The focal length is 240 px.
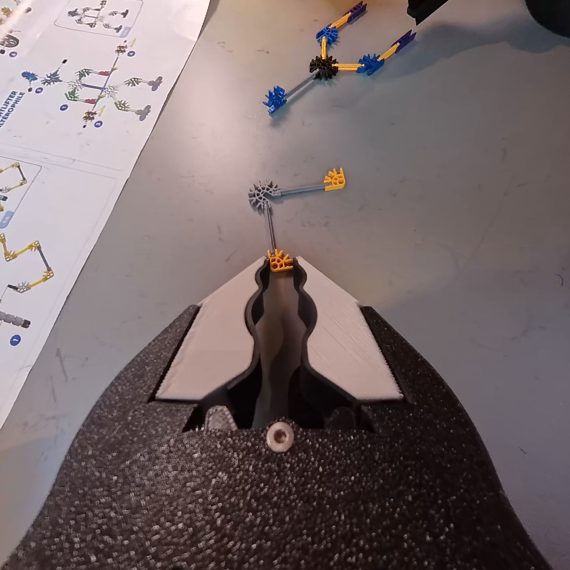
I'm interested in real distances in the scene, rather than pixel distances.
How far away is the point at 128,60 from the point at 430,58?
0.25 meters

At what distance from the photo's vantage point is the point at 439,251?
0.15 metres

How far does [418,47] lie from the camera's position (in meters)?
0.20

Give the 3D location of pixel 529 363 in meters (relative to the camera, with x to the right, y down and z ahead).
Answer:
(0.137, 0.044, 0.134)

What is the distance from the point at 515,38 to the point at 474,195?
0.15 meters

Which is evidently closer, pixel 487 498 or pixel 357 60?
pixel 487 498

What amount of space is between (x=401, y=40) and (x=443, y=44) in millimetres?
36

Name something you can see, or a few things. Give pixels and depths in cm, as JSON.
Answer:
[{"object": "grey bench", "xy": [431, 278], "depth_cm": 14.9}, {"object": "blue connector", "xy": [274, 98], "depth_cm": 17.7}, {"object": "grey snowflake hub", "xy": [262, 194], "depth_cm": 16.8}, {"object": "yellow connector", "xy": [335, 180], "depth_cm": 16.5}, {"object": "small orange connector", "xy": [280, 262], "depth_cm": 15.2}, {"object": "thin grey rod", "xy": [270, 229], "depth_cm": 16.1}]

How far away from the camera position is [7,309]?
157 millimetres

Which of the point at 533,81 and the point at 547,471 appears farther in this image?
the point at 533,81

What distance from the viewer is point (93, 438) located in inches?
2.15

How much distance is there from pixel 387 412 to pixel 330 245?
113mm

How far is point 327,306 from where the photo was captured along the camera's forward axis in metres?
0.10

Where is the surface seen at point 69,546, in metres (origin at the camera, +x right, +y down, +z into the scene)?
(-0.034, 0.042, 0.038)

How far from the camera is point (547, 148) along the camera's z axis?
0.17m

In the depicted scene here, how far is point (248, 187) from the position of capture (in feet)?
0.56

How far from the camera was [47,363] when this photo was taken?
14.7 cm

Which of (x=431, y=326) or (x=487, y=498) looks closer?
(x=487, y=498)
